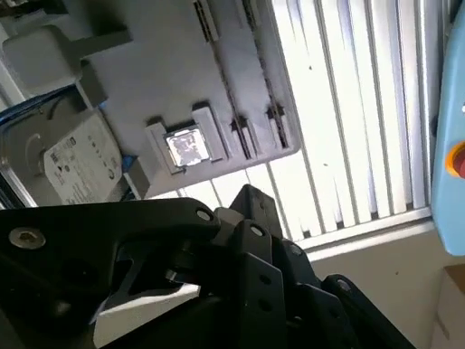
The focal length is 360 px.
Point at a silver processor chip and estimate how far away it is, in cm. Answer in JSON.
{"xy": [186, 145], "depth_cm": 34.1}
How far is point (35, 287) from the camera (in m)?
0.065
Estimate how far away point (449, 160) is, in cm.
33.7
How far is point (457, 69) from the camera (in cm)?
29.6
